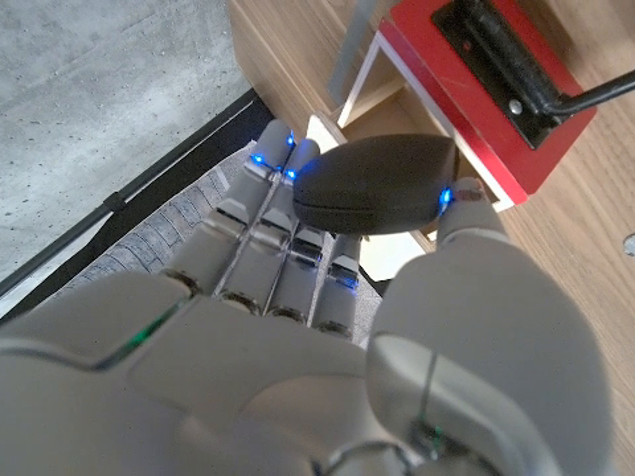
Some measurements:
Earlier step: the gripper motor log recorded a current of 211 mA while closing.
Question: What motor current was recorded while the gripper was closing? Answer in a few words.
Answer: 211 mA

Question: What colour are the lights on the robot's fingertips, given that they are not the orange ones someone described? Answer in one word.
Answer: Blue

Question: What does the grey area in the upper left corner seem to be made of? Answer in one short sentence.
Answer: It seems to be made of concrete.

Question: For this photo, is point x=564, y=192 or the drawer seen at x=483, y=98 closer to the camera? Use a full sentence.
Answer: Depth-wise, of point x=564, y=192 and the drawer seen at x=483, y=98, the nearer is the drawer seen at x=483, y=98.

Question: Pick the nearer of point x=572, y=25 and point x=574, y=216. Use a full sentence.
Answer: The nearer to the camera, of point x=572, y=25 and point x=574, y=216, is point x=572, y=25.

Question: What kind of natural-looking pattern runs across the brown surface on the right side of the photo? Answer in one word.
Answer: Woodgrain

